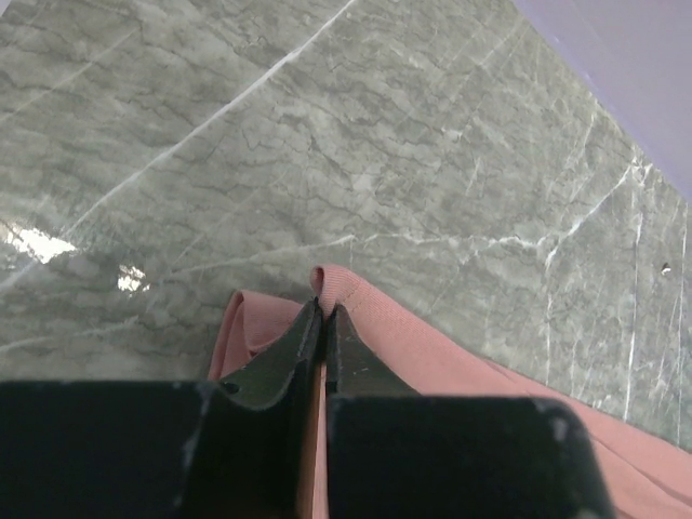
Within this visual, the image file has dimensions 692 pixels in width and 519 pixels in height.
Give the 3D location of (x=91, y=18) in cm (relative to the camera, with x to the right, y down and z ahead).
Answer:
(-9.5, -9.1, 15.7)

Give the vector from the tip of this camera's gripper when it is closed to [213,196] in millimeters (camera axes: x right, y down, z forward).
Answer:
(-50, -46, 30)

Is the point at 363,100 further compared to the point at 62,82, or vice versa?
the point at 363,100

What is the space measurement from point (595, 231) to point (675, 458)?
0.777ft

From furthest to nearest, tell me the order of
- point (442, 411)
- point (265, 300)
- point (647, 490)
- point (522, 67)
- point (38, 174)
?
point (647, 490), point (522, 67), point (265, 300), point (38, 174), point (442, 411)

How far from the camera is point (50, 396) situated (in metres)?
0.034

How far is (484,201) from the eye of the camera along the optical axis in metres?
0.272

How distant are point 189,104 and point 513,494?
184mm

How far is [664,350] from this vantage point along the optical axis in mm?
403

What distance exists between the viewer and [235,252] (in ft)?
0.601

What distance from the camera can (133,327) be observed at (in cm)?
16.1

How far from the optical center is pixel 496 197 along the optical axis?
0.911ft

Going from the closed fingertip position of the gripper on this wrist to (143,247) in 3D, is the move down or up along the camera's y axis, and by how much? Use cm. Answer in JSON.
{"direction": "up", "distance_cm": 2.4}

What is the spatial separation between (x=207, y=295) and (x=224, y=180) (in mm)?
50

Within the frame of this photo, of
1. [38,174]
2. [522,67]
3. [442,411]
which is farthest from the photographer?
[522,67]

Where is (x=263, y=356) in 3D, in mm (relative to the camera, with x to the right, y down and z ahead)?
(-18, 21, 96)

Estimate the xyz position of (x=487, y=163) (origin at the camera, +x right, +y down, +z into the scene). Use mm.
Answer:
(93, -64, 274)

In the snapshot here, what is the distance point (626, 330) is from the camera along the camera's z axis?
365mm

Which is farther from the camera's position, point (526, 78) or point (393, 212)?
point (526, 78)

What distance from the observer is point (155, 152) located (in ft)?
0.549

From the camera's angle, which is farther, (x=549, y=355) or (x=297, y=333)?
(x=549, y=355)

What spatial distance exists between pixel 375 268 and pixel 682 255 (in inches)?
15.53

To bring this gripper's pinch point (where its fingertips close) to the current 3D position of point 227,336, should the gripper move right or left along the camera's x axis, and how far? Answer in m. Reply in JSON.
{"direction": "left", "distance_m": 0.044}

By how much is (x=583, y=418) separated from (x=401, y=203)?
23.0 centimetres

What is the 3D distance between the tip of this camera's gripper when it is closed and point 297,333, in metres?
0.038

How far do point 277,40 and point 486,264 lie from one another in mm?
176

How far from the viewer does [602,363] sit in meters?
0.341
